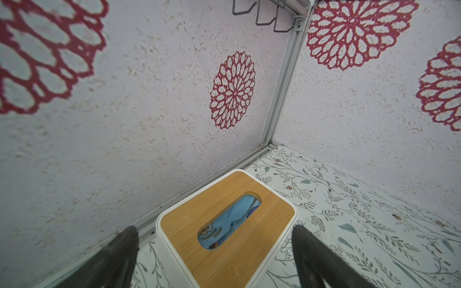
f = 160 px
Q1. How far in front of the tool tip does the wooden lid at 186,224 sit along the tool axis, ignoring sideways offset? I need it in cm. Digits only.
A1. 7

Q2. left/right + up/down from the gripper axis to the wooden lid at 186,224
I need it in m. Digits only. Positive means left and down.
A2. (+0.04, +0.09)

